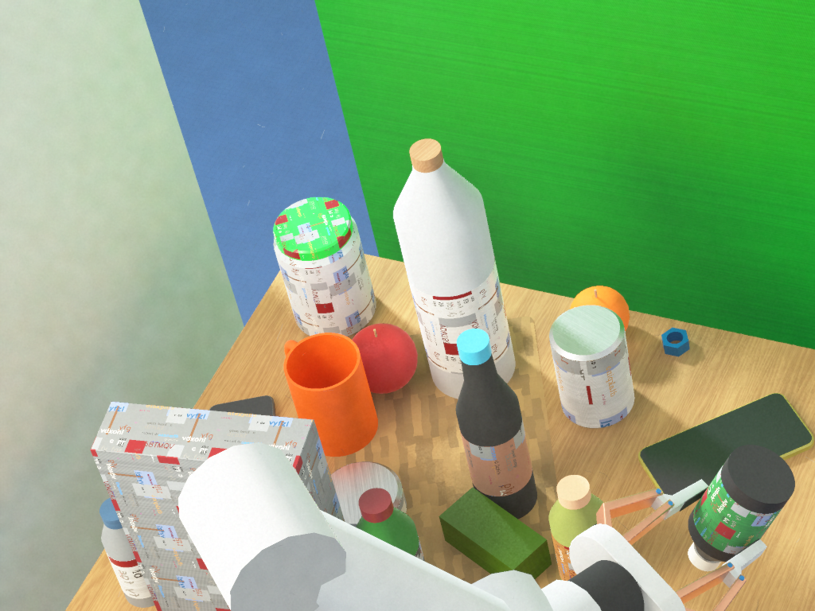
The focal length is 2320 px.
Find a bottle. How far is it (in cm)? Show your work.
Pixel: (738, 505)
Opposite edges: (707, 489), (765, 531)
Size in the image = √((765 - 707)² + (531 - 489)²) = 72 px
Physical size ≈ 6.1 cm
Depth = focal length × physical size / size in the image = 2320 × 6.1 / 72 = 196.6 cm
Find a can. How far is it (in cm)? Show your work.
Pixel: (592, 366)
Opposite edges: (582, 305), (601, 427)
Size in the image = √((601 - 582)² + (427 - 305)²) = 123 px
Physical size ≈ 12.6 cm
Depth = focal length × physical size / size in the image = 2320 × 12.6 / 123 = 237.7 cm
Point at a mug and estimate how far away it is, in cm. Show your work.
Pixel: (332, 391)
Opposite edges: (314, 335), (347, 454)
Size in the image = √((347 - 314)² + (454 - 335)²) = 123 px
Physical size ≈ 12.5 cm
Depth = focal length × physical size / size in the image = 2320 × 12.5 / 123 = 235.8 cm
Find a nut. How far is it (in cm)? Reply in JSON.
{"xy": [672, 336], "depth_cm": 237.7}
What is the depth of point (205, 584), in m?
2.178
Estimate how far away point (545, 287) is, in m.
2.715
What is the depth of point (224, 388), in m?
2.442
